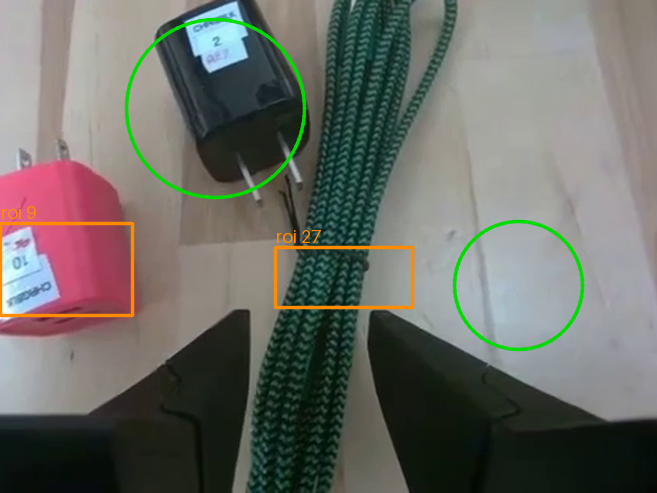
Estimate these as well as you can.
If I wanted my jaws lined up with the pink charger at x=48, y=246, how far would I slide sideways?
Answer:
Left: 6.5 centimetres.
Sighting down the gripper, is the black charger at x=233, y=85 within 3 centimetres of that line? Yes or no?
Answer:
No.
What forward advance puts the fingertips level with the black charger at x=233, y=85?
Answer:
2.7 centimetres.
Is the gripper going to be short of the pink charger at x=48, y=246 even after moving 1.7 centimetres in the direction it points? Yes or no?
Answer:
No.
